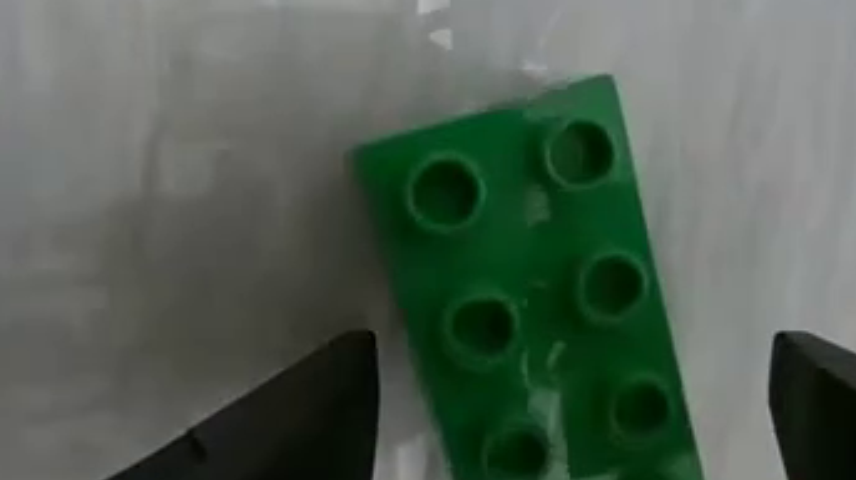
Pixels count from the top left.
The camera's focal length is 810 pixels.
Operator: What depth does the camera see the long green plastic studded brick at (538, 344) at (mm)?
Robot: 99 millimeters.
Operator: Tell me how to nudge the arm so it's aiming right at the long green plastic studded brick at (538, 344). Answer in mm.
Robot: Left 4 millimeters / up 9 millimeters.
